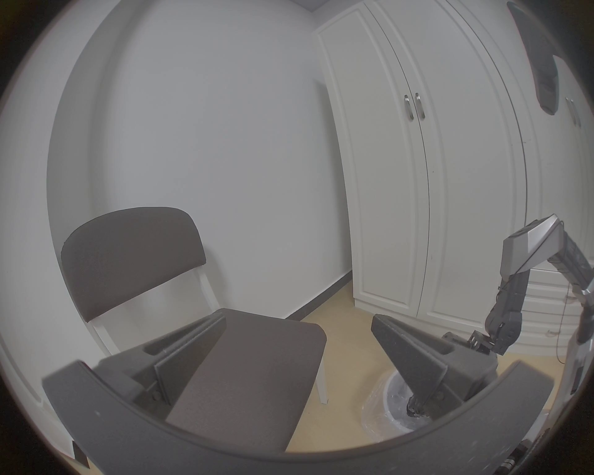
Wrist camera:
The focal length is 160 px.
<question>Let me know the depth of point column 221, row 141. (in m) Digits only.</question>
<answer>0.57</answer>
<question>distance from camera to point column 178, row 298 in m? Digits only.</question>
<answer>0.51</answer>
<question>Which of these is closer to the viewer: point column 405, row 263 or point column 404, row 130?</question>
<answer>point column 404, row 130</answer>
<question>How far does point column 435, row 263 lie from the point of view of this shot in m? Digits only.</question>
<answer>0.54</answer>
